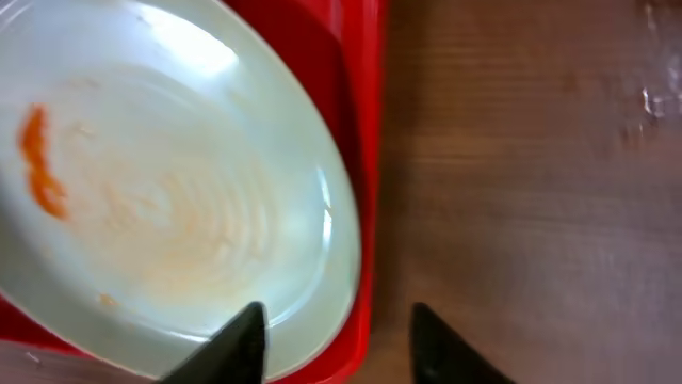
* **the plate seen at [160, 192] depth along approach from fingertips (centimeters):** 5.8
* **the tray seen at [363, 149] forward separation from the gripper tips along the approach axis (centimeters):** 4.0
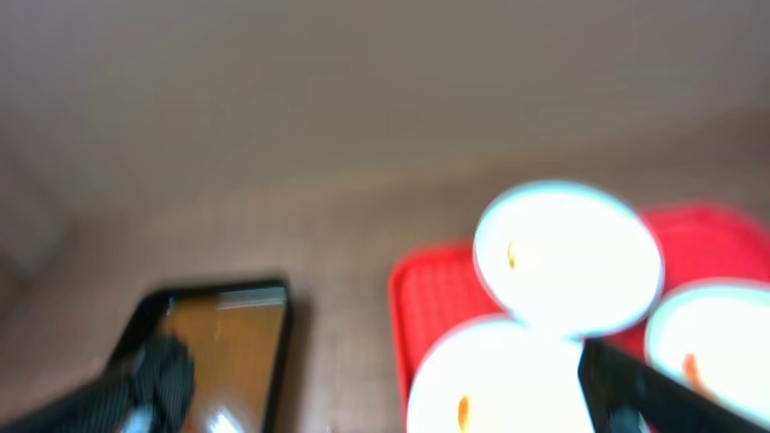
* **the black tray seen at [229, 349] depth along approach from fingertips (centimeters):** 25.0
